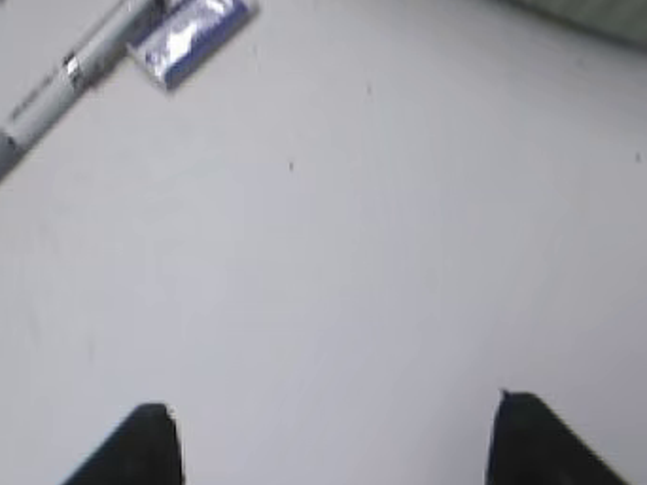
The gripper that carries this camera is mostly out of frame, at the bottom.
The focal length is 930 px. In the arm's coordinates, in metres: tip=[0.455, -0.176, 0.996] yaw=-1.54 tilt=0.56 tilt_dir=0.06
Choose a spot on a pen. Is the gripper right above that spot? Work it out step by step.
Pen: at (146, 0)
Where the gripper would land: (343, 431)
Error right in the image ≈ -0.070 m
Error up in the image ≈ 0.156 m
Image right, in the arm's axes = (cos(yaw), sin(yaw)) = (cos(-1.54), sin(-1.54)) = (0.031, -1.000)
Image up, in the arm's axes = (-sin(yaw), cos(yaw)) = (1.000, 0.031)
Move = error right × image right + error up × image up = -0.070 × (0.031, -1.000) + 0.156 × (1.000, 0.031) = (0.154, 0.075) m
New position = tip + move = (0.455, -0.176) + (0.154, 0.075) = (0.609, -0.101) m
Length of the move = √(0.154² + 0.075²) = 0.171 m
Lined up (within 0.02 m)? 0.171 ≥ 0.02, so no
